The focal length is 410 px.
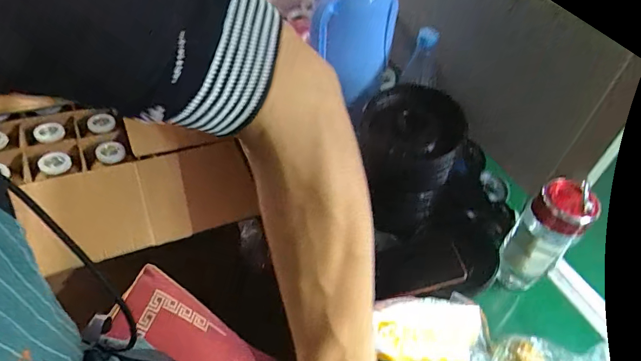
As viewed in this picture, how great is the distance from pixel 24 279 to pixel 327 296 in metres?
0.160

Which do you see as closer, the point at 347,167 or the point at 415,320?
the point at 347,167

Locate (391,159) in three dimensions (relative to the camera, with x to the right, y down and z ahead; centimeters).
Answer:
(9.9, -3.0, 57.9)

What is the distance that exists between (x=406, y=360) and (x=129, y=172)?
659 mm

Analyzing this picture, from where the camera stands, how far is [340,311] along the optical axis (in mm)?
250

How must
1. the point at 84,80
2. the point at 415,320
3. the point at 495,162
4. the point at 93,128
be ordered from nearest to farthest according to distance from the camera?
the point at 84,80, the point at 415,320, the point at 495,162, the point at 93,128

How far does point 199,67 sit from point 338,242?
0.393 feet

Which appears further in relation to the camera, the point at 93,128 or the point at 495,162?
the point at 93,128

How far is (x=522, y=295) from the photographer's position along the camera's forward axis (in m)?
0.630

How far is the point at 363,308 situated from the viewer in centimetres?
25.9

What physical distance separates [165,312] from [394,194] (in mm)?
368

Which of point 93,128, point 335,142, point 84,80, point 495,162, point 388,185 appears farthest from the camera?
point 93,128

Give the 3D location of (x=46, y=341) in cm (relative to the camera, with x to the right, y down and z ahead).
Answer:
(-16.2, 9.5, 24.5)

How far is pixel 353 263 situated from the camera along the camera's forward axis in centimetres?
24.6

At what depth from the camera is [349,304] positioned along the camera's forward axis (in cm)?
25.2

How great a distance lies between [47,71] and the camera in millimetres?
178

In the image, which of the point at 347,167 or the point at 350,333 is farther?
the point at 350,333

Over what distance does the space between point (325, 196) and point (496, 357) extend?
0.400 m

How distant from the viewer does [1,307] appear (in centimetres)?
19.2

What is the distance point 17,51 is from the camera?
6.61 inches

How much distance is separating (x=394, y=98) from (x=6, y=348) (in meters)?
0.548

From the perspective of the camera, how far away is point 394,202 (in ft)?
2.040

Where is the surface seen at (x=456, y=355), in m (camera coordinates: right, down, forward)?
(0.165, 0.212, 0.502)
